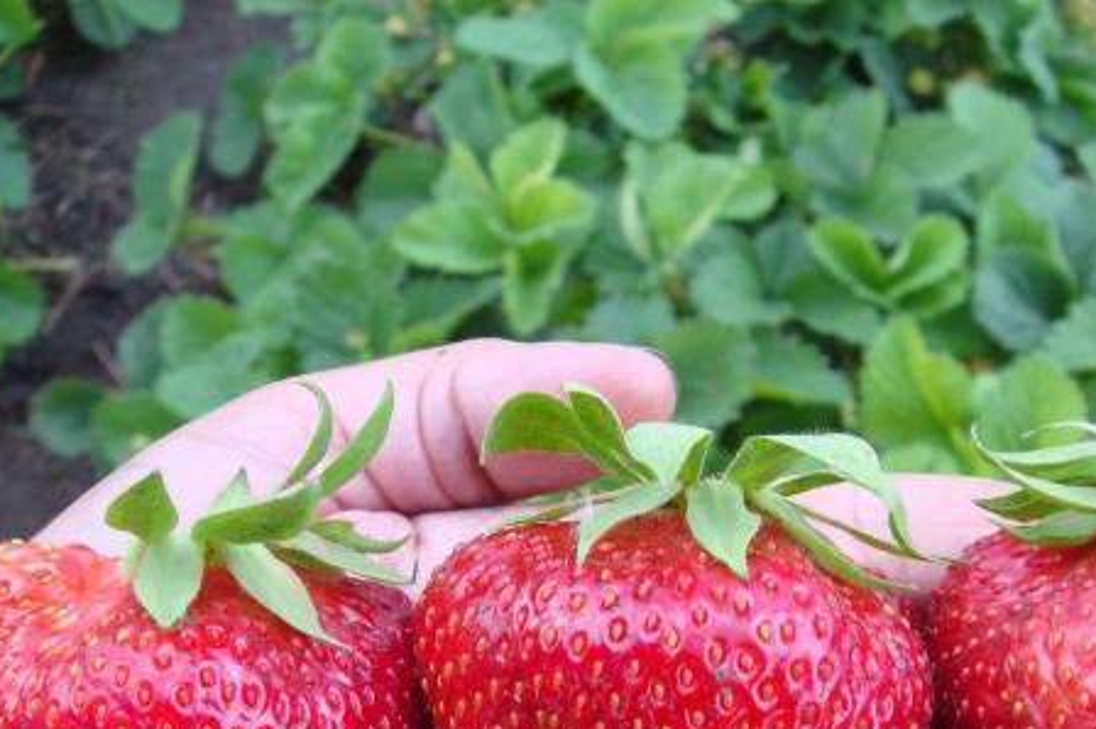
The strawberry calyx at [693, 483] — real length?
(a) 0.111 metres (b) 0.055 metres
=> b
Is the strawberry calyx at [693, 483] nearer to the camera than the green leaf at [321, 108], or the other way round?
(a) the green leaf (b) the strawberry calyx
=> b
